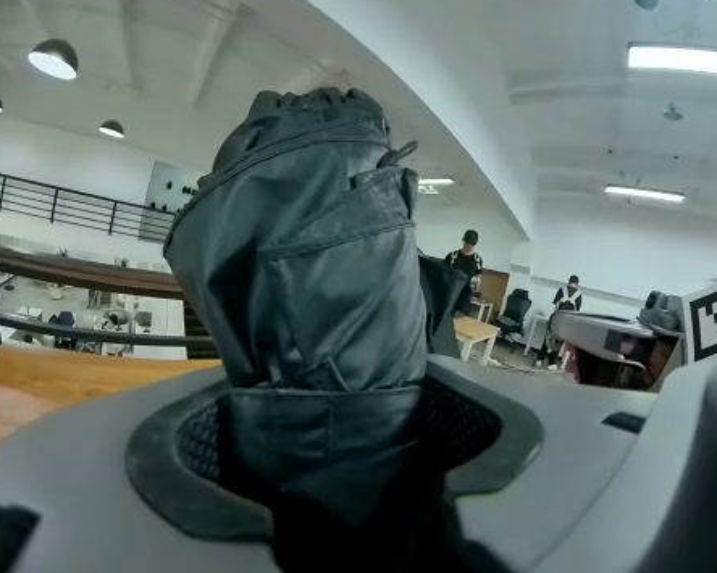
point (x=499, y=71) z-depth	1.96m
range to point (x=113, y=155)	3.33m
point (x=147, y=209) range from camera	4.37m
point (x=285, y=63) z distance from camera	2.52m
